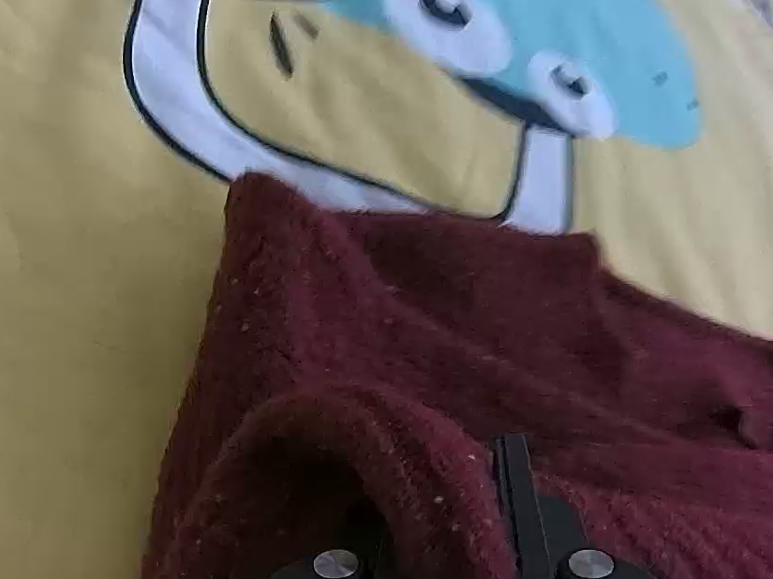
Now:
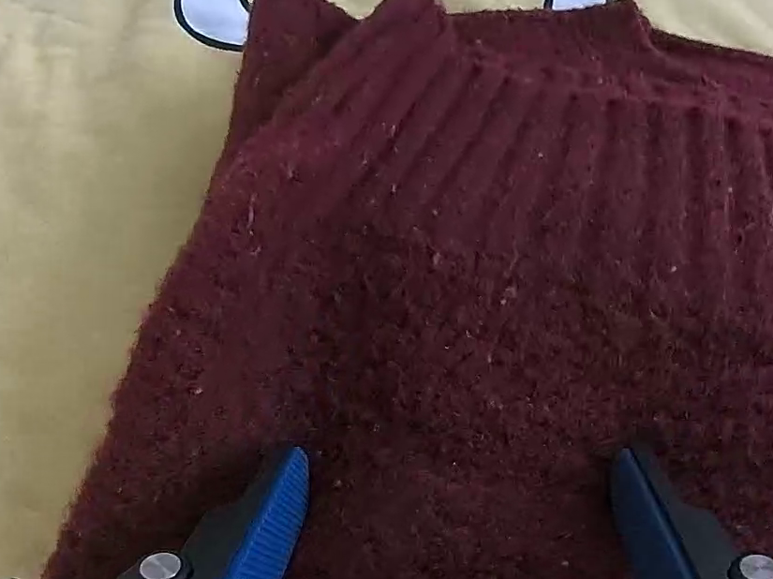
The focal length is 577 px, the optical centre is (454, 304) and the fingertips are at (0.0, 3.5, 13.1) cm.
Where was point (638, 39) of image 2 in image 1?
[588, 286]
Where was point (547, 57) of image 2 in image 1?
[508, 303]
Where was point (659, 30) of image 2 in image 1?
[607, 269]
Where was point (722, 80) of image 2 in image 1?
[645, 343]
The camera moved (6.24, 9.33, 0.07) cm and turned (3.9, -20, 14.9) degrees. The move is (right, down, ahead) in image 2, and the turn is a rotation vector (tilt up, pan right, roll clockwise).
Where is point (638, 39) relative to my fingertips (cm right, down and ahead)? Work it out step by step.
Match in image 1: (588, 286)
Lens distortion: too large to triangulate
Estimated depth ≈ 21.1 cm
Right of the camera ≈ 7.6 cm
Down from the camera ≈ -10.9 cm
From the fingertips = (right, down, depth) - fingertips = (7.6, -10.9, 21.1) - (0.0, 3.5, 13.1) = (7.6, -14.4, 8.0) cm
If I closed now, would that point be between the fingertips? no
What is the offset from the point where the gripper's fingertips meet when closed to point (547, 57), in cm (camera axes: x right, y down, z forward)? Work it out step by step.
Match in image 1: (508, 303)
Lens distortion: too large to triangulate
Estimated depth ≈ 19.6 cm
Right of the camera ≈ 3.4 cm
Down from the camera ≈ -9.1 cm
From the fingertips = (right, down, depth) - fingertips = (3.4, -9.1, 19.6) - (0.0, 3.5, 13.1) = (3.4, -12.6, 6.5) cm
If I closed now, would that point be between the fingertips? no
